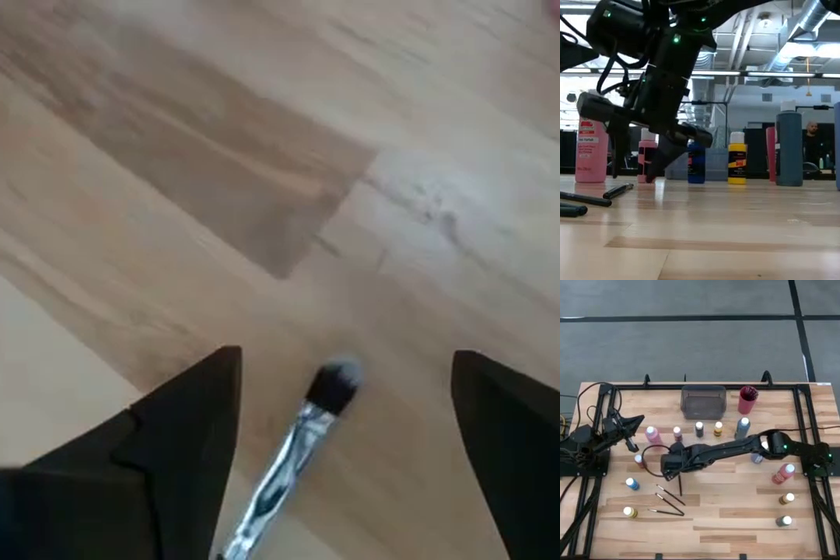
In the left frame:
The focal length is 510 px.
The off-center distance of the thin brush at [300, 444] from the gripper centerline is 11 millimetres to the left.
Counting only the direction the gripper points, the thin brush at [300, 444] is ahead of the jaw tips by 5 millimetres.
